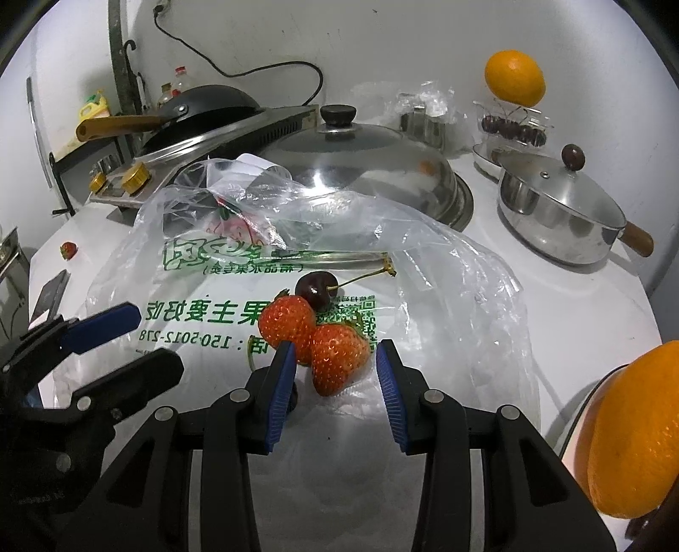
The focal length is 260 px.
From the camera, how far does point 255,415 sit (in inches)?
2.79

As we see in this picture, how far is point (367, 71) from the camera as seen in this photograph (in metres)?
0.410

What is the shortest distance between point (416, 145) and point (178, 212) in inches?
10.16

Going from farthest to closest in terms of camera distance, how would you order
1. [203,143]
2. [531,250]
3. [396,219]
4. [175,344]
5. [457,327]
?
[203,143], [531,250], [175,344], [396,219], [457,327]

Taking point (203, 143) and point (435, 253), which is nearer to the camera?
point (435, 253)

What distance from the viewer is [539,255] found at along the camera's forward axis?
0.201m

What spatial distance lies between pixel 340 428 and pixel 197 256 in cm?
18.4

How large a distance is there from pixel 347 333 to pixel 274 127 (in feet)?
1.210

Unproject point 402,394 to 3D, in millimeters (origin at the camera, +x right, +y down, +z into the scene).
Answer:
(23, 39, 80)

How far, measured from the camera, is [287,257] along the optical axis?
205mm

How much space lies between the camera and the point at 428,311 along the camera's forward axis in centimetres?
12.9

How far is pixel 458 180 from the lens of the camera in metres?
0.304

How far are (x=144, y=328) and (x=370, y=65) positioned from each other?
1.874 ft

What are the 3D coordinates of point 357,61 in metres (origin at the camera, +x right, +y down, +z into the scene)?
(0.046, -0.445, 0.401)

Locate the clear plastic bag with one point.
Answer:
(444, 272)

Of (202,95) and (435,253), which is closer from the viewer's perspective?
(435,253)

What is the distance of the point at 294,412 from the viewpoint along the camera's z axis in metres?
0.127

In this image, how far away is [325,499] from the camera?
0.298 ft
